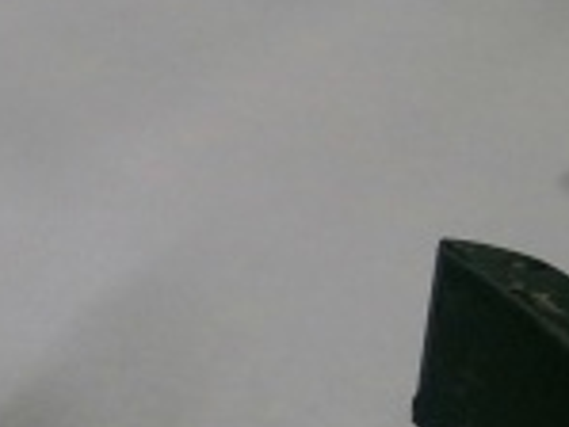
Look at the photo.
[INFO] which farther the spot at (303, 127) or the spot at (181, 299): spot at (303, 127)
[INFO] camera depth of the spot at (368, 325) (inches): 6.9
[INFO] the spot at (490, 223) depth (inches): 8.3
